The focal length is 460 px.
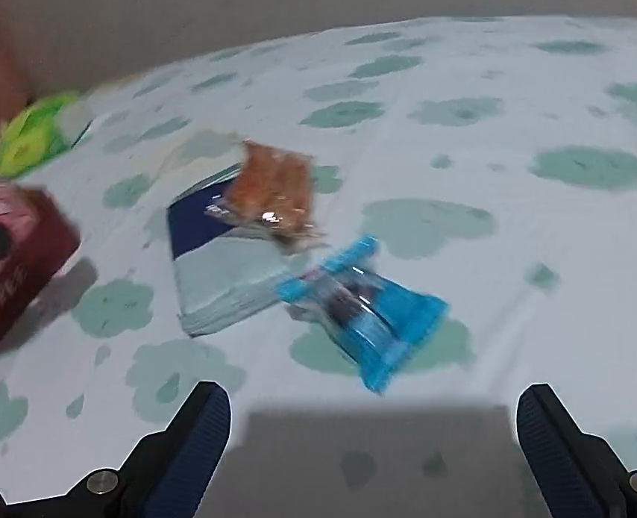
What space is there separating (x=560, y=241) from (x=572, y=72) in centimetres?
21.6

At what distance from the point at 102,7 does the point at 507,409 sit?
198.2 cm

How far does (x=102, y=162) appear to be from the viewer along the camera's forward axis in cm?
45.2

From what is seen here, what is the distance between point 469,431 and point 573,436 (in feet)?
0.207

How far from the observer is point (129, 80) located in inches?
29.81

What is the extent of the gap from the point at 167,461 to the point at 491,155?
237mm

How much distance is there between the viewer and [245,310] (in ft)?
0.681

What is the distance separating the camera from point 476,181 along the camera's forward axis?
0.774 feet

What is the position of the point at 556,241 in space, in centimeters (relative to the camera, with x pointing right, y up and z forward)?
(10.7, 0.8, 18.7)

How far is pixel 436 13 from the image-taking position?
3.508ft

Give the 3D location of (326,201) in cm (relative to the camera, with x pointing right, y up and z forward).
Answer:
(0.4, 3.3, 26.3)

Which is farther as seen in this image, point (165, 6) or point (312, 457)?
point (165, 6)

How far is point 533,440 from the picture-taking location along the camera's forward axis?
0.092 metres

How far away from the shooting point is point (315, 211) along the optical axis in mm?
258

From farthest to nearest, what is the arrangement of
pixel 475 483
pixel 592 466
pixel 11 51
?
pixel 11 51, pixel 475 483, pixel 592 466

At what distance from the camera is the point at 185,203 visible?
10.87 inches

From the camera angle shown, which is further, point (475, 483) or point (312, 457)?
point (312, 457)

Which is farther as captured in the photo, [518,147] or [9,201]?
[518,147]

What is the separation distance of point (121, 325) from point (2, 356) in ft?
0.366

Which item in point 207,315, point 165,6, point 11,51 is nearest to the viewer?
point 207,315

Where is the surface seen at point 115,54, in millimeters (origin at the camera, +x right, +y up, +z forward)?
(-872, 846, 1663)

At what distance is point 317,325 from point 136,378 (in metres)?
0.092

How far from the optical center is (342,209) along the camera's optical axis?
251mm
